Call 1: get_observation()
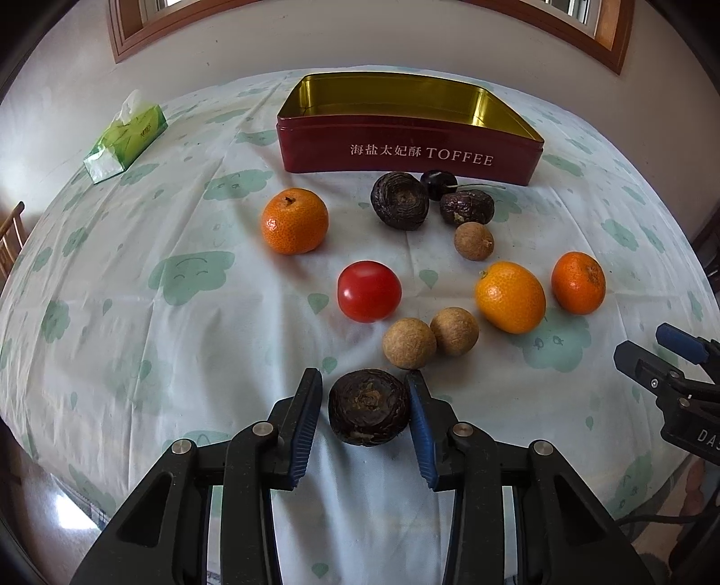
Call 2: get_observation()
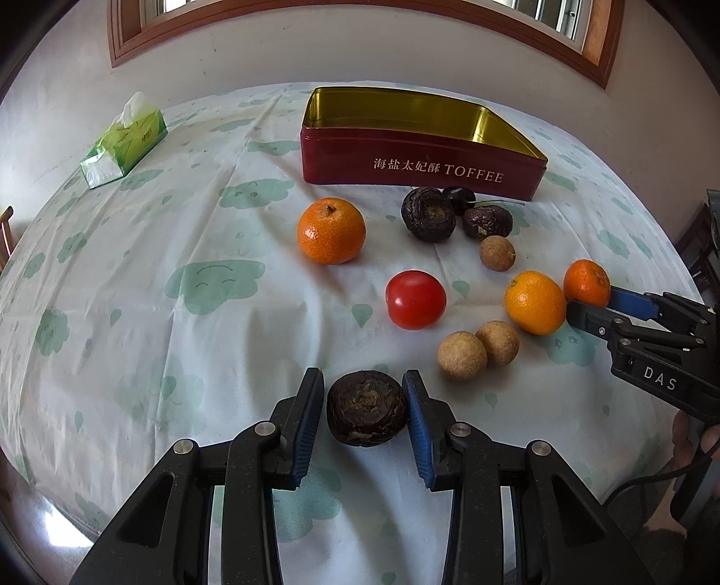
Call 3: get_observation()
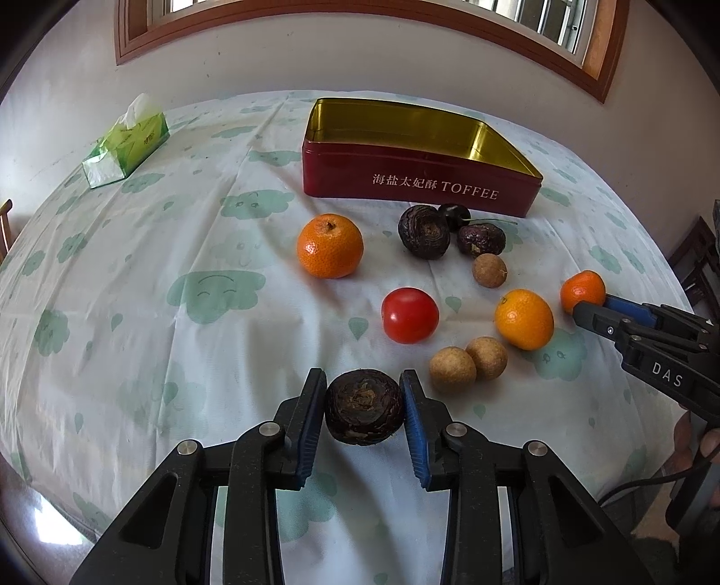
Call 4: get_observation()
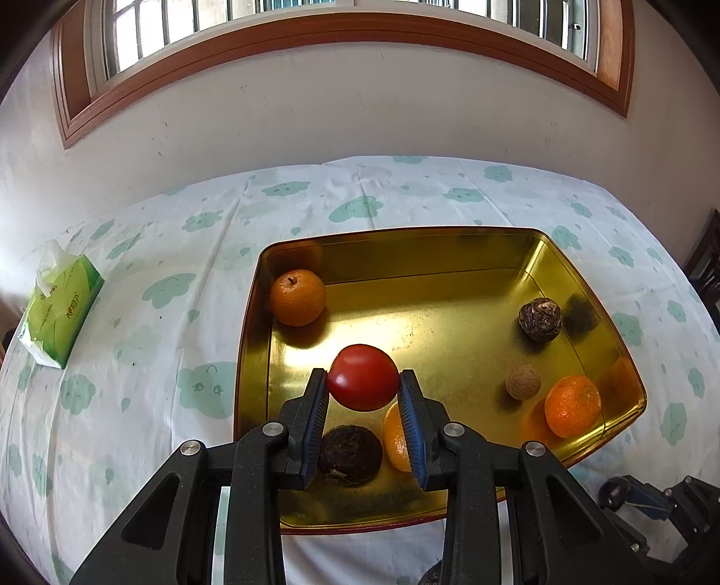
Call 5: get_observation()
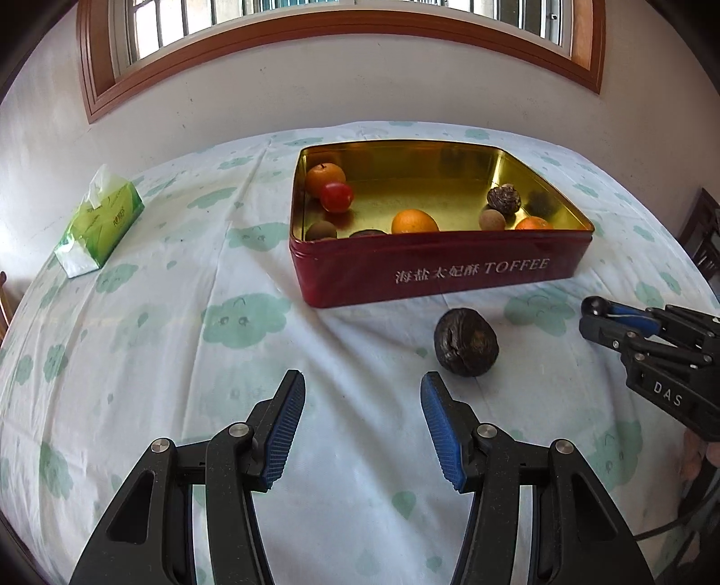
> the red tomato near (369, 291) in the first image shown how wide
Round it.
The breadth of the red tomato near (369, 291) in the first image shown is about 3 cm.
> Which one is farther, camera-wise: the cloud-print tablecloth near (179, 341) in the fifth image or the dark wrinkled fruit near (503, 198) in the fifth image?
Between the cloud-print tablecloth near (179, 341) in the fifth image and the dark wrinkled fruit near (503, 198) in the fifth image, the greater distance from the camera belongs to the dark wrinkled fruit.
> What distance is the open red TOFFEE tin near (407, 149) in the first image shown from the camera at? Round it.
The distance from the camera to the open red TOFFEE tin near (407, 149) in the first image shown comes out to 19 cm.
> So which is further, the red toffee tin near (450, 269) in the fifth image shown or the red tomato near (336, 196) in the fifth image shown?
As for the red toffee tin near (450, 269) in the fifth image shown and the red tomato near (336, 196) in the fifth image shown, the farther away is the red tomato.
